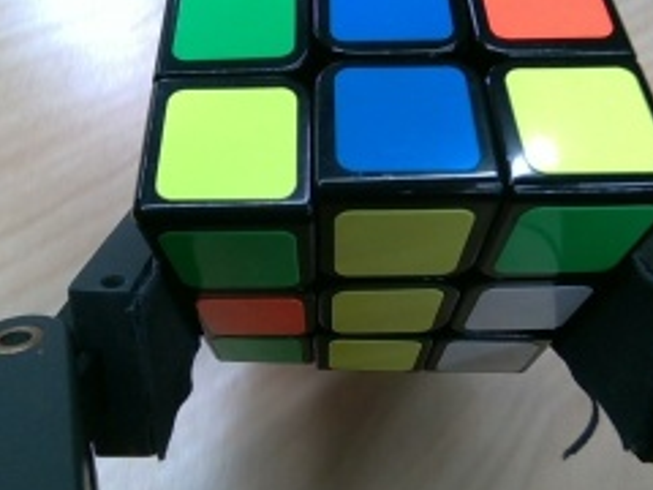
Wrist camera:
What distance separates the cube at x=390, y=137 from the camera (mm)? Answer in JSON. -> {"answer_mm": 61}
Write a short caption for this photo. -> Unsolved puzzle cube between gripper fingers
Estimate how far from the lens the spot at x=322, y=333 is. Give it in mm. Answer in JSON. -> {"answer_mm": 85}
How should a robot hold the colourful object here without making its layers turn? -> Grip it evenly on opposite sides with gentle pressure, and avoid twisting one layer against another.
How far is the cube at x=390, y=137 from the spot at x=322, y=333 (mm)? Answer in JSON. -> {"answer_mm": 35}
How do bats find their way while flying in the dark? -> Many bats make high-pitched calls and listen for the echoes that bounce back.
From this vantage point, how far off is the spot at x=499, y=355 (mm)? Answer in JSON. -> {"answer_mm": 93}
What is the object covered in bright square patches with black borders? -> It is a Rubik's cube, a twisting puzzle toy.
